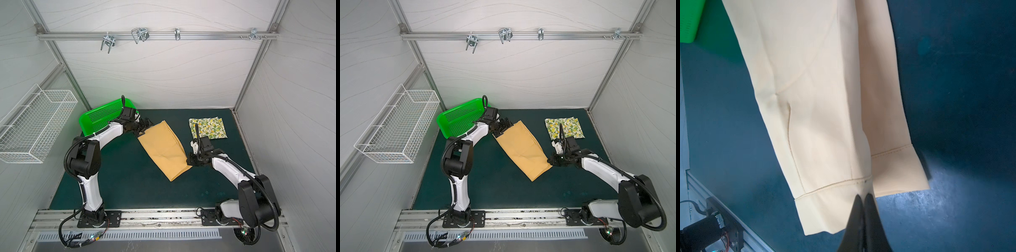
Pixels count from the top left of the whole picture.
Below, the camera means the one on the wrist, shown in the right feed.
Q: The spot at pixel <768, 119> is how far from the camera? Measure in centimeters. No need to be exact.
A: About 23 centimeters.
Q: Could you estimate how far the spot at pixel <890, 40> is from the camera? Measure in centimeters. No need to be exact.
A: About 13 centimeters.
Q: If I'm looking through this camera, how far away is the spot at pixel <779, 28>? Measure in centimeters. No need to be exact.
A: About 20 centimeters.
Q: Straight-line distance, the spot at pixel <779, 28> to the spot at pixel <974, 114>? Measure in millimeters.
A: About 244 millimeters.
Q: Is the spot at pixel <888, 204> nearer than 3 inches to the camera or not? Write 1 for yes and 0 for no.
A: 0
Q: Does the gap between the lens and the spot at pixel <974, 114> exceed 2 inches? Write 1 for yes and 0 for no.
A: 1
